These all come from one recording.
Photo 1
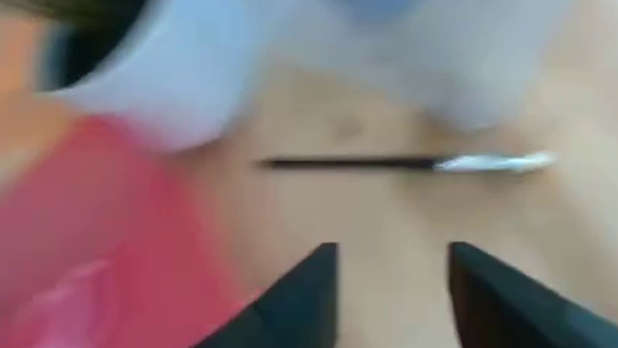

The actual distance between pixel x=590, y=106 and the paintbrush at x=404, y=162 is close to eight centimetres.
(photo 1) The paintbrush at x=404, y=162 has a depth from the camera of twenty-two centimetres.
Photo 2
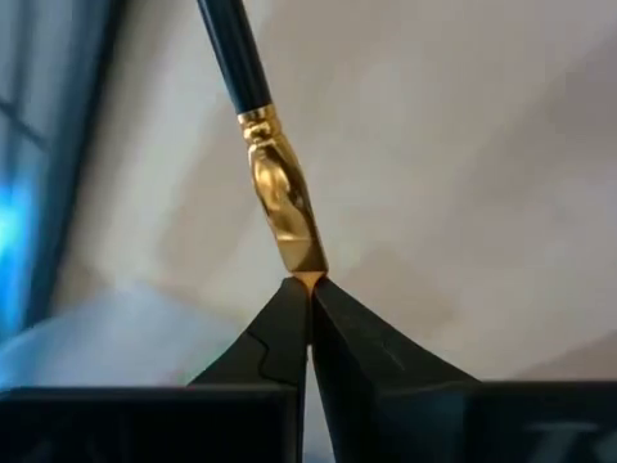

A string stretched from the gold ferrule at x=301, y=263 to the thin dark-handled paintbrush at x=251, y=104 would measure four centimetres.
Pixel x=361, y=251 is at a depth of eighteen centimetres.
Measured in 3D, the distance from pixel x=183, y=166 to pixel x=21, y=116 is twelve centimetres.
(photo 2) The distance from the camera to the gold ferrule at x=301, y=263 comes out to ten centimetres.
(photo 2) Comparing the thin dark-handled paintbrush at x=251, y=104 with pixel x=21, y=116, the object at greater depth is pixel x=21, y=116.
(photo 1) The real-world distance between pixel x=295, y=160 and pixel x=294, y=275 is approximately seventeen centimetres.
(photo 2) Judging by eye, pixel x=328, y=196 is seventeen centimetres from the camera.
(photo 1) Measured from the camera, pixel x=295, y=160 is twenty-six centimetres away.
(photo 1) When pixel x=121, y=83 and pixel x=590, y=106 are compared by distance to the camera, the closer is pixel x=590, y=106.
